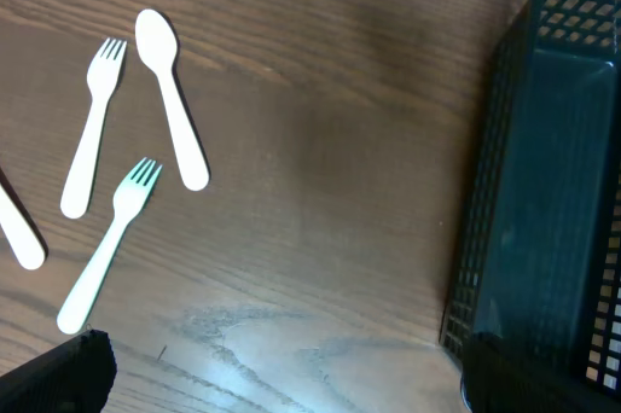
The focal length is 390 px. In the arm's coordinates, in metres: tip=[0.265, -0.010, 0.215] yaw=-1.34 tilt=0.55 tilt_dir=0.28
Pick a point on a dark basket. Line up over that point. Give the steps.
Dark basket: pixel (558, 288)
Spot straight below the gripper: (288, 282)
Gap right in the image ≈ 0.212 m
Gap up in the image ≈ -0.002 m
Image right, in the arm's axes = (cos(yaw), sin(yaw)) = (cos(-1.34), sin(-1.34)) = (0.229, -0.973)
Image up, in the arm's axes = (-sin(yaw), cos(yaw)) = (0.973, 0.229)
Move = gap right × image right + gap up × image up = 0.212 × (0.229, -0.973) + (-0.002) × (0.973, 0.229) = (0.047, -0.207) m
Goal = tip + move = (0.265, -0.010) + (0.047, -0.207) = (0.312, -0.217) m
Length of the move = √(0.047² + (-0.207)²) = 0.212 m
Lined up before moving (within 0.02 m)? 0.212 ≥ 0.02, so no
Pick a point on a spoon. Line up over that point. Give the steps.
Spoon: pixel (155, 39)
Spot straight below the gripper: (288, 282)
Gap right in the image ≈ -0.118 m
Gap up in the image ≈ 0.206 m
Image right, in the arm's axes = (cos(yaw), sin(yaw)) = (cos(-1.34), sin(-1.34)) = (0.229, -0.973)
Image up, in the arm's axes = (-sin(yaw), cos(yaw)) = (0.973, 0.229)
Move = gap right × image right + gap up × image up = -0.118 × (0.229, -0.973) + 0.206 × (0.973, 0.229) = (0.173, 0.162) m
Goal = tip + move = (0.265, -0.010) + (0.173, 0.162) = (0.438, 0.152) m
Length of the move = √(0.173² + 0.162²) = 0.237 m
Lined up before moving (within 0.02 m)? 0.237 ≥ 0.02, so no
